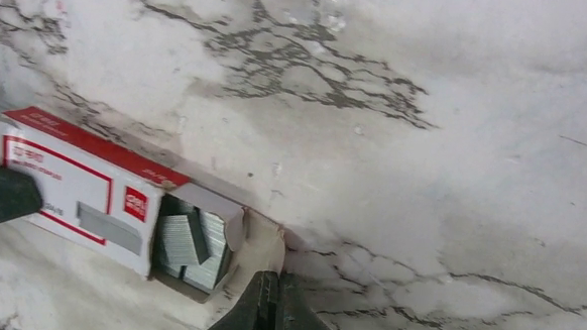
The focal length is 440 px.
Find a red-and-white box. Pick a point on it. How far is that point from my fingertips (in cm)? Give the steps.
Where the fingertips would meet: at (279, 281), depth: about 14.9 cm
Red-and-white box: at (104, 185), depth: about 14.4 cm
Forward = object depth - fingertip depth = 14.4 - 14.9 = -0.5 cm
Right of the fingertips: about -5.8 cm
Down from the fingertips: about -3.2 cm
Distance = sqrt(forward^2 + right^2 + down^2) = sqrt((-0.5)^2 + (-5.8)^2 + (-3.2)^2) = 6.6 cm
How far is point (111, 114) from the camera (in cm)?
15.2
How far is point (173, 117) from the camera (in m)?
0.145
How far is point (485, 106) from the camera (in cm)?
11.5
